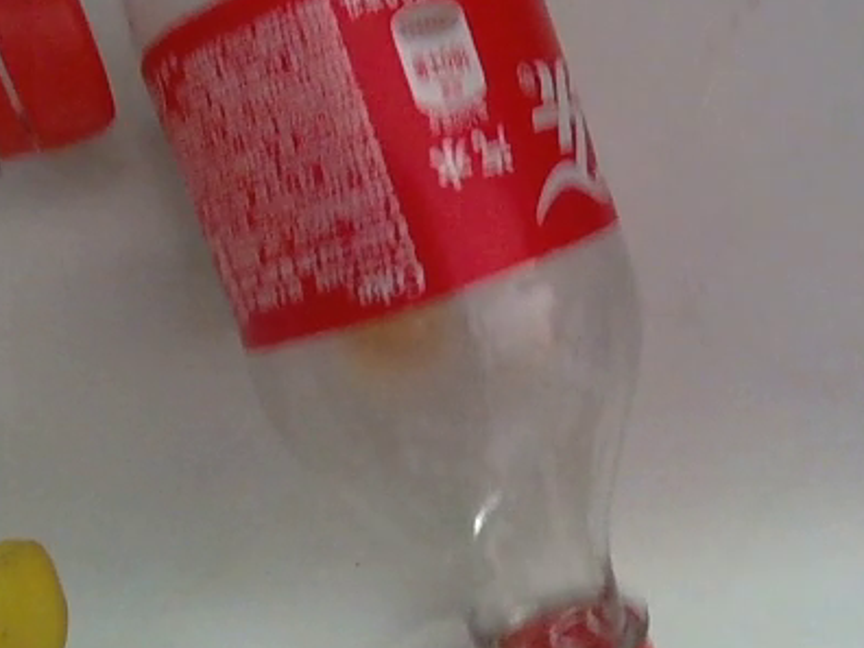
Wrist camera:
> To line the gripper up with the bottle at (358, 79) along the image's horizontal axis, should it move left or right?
left
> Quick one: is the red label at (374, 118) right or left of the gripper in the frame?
left
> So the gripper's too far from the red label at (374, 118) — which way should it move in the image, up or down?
up
